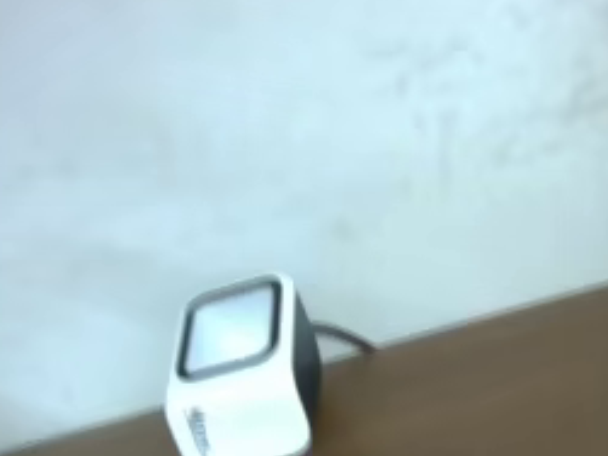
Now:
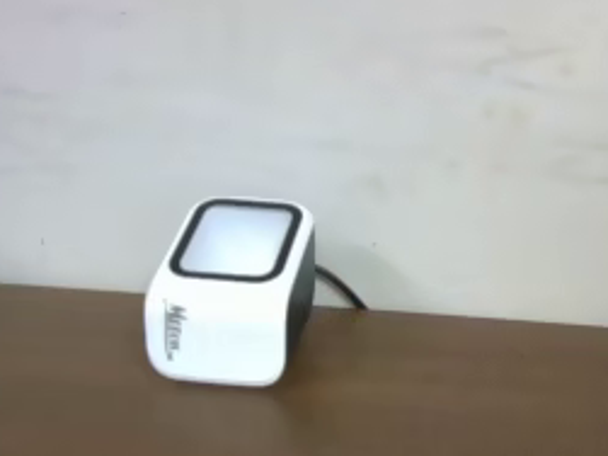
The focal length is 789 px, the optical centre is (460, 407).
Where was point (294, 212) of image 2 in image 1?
[274, 283]
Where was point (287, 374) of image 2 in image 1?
[315, 438]
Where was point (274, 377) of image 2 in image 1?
[305, 444]
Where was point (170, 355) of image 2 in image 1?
[205, 455]
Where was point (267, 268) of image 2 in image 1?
[264, 344]
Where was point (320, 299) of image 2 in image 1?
[328, 354]
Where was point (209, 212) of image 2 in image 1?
[199, 310]
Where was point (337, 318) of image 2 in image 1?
[351, 367]
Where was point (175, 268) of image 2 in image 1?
[183, 373]
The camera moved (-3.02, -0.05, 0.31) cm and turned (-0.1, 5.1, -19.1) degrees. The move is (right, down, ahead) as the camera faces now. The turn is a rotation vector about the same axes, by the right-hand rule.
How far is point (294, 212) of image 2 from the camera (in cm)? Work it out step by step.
Match in image 1: (274, 283)
Lens distortion: small
Corrected for the turn = (274, 283) rotated by (0.1, -5.1, 19.1) degrees = (252, 212)
Parallax in x = 252 - 294 = -42 px
Pixels from centre = 252 - 460 = -208 px
Depth = (focal length * move right - pixels from centre * move ahead) / parallax = (789 * (-3.02) - (-208) * 0.31) / (-42) = (-2382.78 - (-64.48)) / (-42) = -2318.3 / (-42) = 55.2 cm
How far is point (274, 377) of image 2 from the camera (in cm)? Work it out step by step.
Match in image 1: (305, 444)
Lens distortion: small
Corrected for the turn = (305, 444) rotated by (0.1, -5.1, 19.1) degrees = (228, 378)
Parallax in x = 228 - 274 = -46 px
Pixels from centre = 228 - 460 = -232 px
Depth = (focal length * move right - pixels from centre * move ahead) / parallax = (789 * (-3.02) - (-232) * 0.31) / (-46) = (-2382.78 - (-71.92)) / (-46) = -2310.86 / (-46) = 50.2 cm
